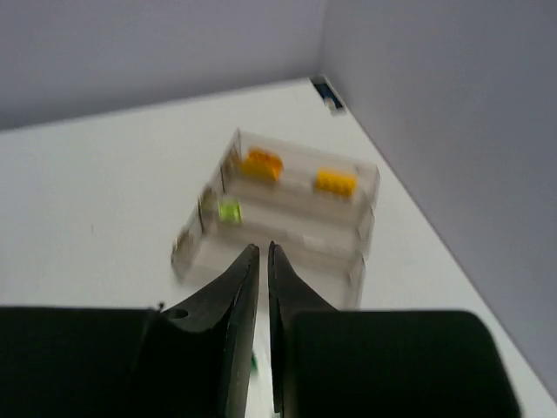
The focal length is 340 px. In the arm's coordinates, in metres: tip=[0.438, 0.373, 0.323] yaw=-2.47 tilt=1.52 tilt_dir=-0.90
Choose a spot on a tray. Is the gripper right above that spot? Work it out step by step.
Tray: at (366, 209)
Where the gripper would land: (251, 382)
Offset right in the image ~ 0.166 m
Offset up in the image ~ 0.247 m
Image right, in the arm's axes = (cos(yaw), sin(yaw)) = (cos(-2.47), sin(-2.47)) = (-0.783, -0.622)
Image up, in the arm's axes = (-sin(yaw), cos(yaw)) = (0.622, -0.783)
Move = offset right * image right + offset up * image up = 0.166 * (-0.783, -0.622) + 0.247 * (0.622, -0.783) = (0.024, -0.297) m
Goal = tip + move = (0.438, 0.373) + (0.024, -0.297) = (0.462, 0.076) m
Distance to move = sqrt(0.024**2 + (-0.297)**2) = 0.298 m
Lined up (within 0.02 m)? 0.298 >= 0.02, so no
